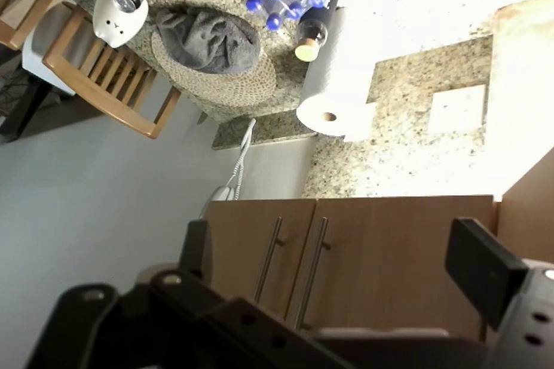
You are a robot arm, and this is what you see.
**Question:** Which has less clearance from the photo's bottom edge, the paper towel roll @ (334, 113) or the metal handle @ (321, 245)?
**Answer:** The metal handle.

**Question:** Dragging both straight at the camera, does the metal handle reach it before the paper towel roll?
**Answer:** Yes.

